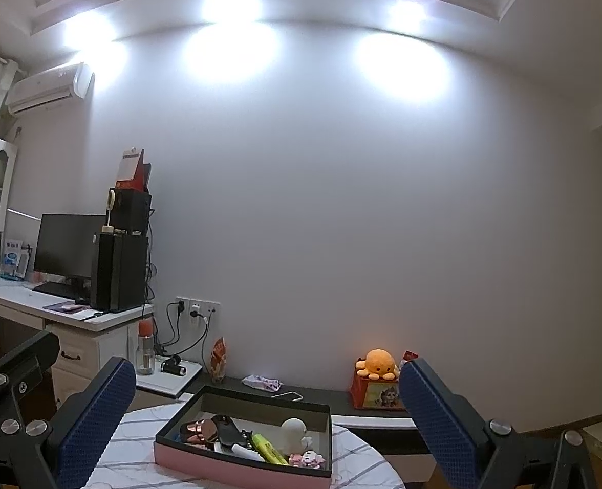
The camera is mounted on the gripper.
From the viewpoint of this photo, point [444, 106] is 162 cm away.
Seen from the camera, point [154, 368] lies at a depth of 135 cm.
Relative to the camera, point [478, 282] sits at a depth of 156 cm.
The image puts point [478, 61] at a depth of 164 cm.
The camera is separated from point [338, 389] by 153 cm.
